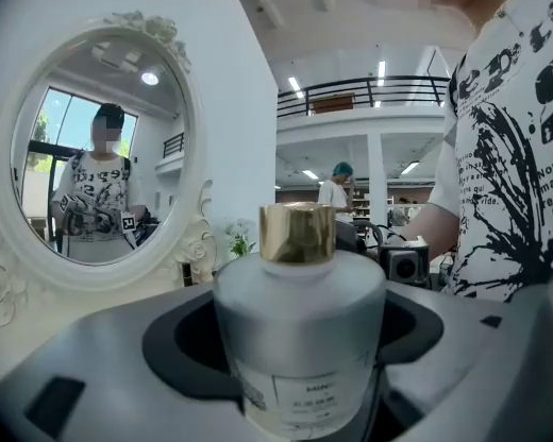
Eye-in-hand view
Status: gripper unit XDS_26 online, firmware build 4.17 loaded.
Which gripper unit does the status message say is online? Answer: The status message says gripper unit XDS_26 is online.
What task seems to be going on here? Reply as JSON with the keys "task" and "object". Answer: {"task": "gripping or handling a bottle", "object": "frosted bottle with a gold cap"}
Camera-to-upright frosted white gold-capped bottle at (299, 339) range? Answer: About 0.06 meters.
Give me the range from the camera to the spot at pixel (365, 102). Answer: About 2.23 meters.
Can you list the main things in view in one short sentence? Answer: There is a gold-capped bottle, a dark gripper, an oval mirror with a white ornate frame, white flowers, people and a balcony with a black railing.
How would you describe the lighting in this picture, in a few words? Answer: Bright indoor light, with ceiling lights on
